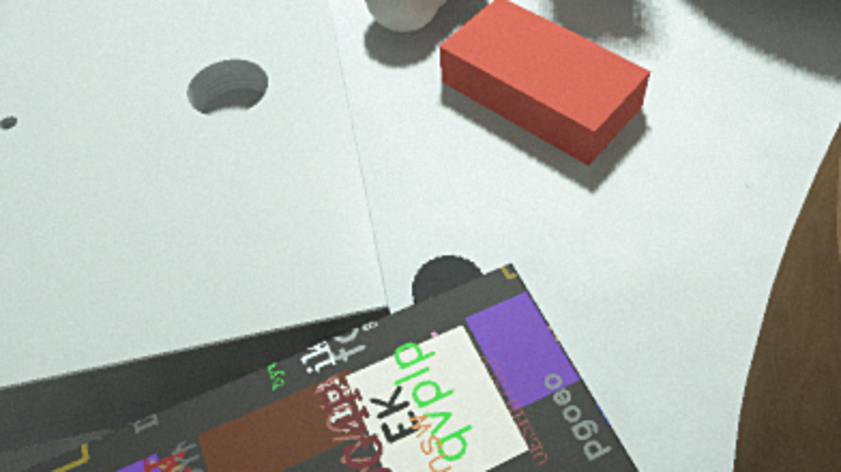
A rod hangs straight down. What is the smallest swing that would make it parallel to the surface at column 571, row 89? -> 90°
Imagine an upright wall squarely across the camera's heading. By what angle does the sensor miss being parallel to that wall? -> 56°
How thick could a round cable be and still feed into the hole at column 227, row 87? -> 2.4 cm
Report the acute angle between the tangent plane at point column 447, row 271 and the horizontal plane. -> 0°
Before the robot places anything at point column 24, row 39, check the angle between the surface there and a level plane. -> 0°
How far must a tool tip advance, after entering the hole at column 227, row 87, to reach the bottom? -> 1.3 cm
